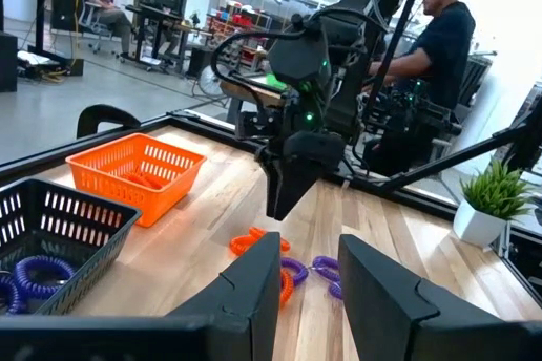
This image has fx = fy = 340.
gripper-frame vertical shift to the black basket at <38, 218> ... down: 8 centimetres
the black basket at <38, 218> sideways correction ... left: 25 centimetres
